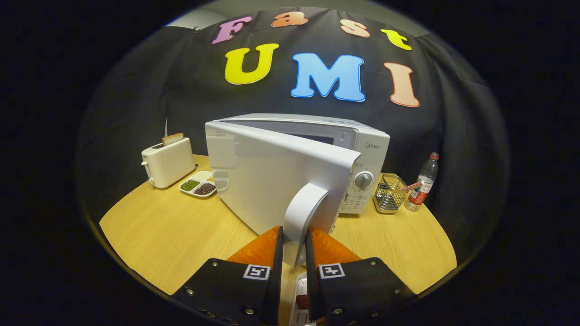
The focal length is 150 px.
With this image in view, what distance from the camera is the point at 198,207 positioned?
0.358m

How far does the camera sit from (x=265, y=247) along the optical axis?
0.095 meters

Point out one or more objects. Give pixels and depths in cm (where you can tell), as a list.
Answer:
- toaster (168, 162): 40.8 cm
- wooden counter (172, 235)
- divided dish (198, 184): 46.0 cm
- grey dial (364, 180): 28.8 cm
- bottle (428, 170)
- microwave (362, 140): 25.4 cm

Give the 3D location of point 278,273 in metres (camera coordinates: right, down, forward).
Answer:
(-0.009, 0.072, 0.068)

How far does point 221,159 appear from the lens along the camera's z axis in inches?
10.46

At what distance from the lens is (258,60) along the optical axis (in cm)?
56.3

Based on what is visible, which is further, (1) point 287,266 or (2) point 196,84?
(2) point 196,84

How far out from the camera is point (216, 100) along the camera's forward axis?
0.662 m

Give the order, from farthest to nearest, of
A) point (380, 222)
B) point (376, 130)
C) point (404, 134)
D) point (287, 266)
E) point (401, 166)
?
point (401, 166) → point (404, 134) → point (380, 222) → point (376, 130) → point (287, 266)

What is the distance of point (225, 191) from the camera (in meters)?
0.314

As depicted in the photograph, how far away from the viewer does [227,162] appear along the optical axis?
0.810 feet

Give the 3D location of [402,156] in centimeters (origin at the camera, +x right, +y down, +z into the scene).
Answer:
(52.6, -6.8, 58.3)

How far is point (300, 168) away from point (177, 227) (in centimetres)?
38.0

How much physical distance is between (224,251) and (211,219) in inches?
4.80

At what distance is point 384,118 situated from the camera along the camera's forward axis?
21.93 inches

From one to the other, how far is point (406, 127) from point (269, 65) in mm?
759

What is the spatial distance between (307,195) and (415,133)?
0.722 m

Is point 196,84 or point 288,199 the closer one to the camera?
point 288,199
